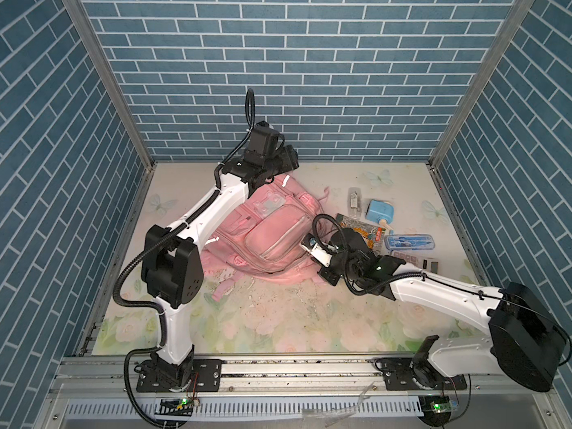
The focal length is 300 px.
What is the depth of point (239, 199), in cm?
61.6
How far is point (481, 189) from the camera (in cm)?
99.6
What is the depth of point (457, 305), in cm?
49.4
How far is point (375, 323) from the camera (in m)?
0.84
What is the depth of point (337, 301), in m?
0.88
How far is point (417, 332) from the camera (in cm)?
83.0
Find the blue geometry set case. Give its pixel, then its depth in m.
(396, 242), 0.991 m
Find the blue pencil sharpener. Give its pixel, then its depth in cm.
(377, 210), 102.5 cm
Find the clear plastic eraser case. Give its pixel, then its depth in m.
(355, 194), 1.116 m
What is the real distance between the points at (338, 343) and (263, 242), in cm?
35.4
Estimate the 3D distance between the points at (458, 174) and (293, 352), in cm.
87.0
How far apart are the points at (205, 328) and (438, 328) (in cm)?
64.7
